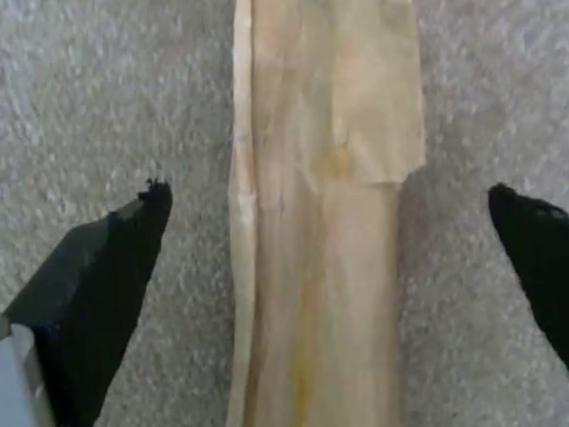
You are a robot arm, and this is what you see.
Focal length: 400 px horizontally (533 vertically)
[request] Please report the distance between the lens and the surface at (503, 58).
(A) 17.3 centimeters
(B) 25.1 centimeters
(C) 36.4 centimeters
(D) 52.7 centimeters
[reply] (A)
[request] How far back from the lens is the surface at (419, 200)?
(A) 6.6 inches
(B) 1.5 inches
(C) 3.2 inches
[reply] (A)
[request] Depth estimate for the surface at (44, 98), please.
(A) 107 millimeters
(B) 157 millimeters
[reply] (B)
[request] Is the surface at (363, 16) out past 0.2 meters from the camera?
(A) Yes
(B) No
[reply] (B)
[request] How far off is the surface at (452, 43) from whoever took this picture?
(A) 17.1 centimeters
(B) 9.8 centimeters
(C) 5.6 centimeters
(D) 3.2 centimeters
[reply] (A)
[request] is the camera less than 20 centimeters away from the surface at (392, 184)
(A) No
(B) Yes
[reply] (B)
